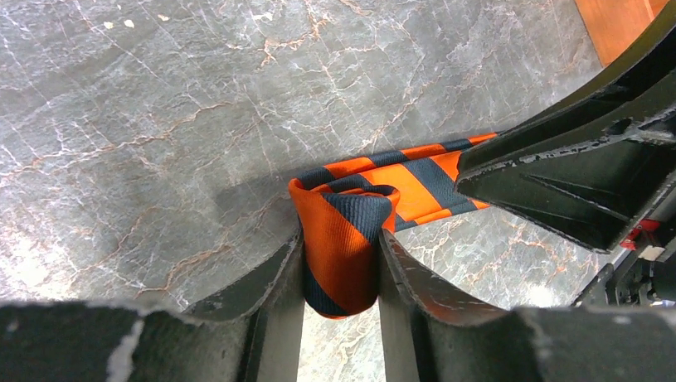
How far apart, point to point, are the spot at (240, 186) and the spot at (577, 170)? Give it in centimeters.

15.7 cm

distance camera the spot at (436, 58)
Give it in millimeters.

234 mm

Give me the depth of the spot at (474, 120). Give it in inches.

10.0 in

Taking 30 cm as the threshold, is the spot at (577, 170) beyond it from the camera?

No

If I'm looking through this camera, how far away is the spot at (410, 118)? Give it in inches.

8.7 in

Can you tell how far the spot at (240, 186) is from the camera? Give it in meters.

0.166 m

